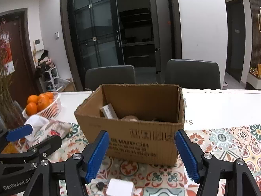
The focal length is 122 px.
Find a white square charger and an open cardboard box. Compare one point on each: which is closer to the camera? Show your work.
White square charger: pixel (121, 189), depth ≈ 20.1 cm
Open cardboard box: pixel (139, 142), depth ≈ 22.6 cm
Comparison: 20.1 < 22.6
Closer to the camera: white square charger
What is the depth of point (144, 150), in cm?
23.9
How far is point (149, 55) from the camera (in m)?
3.172
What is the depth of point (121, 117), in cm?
39.8
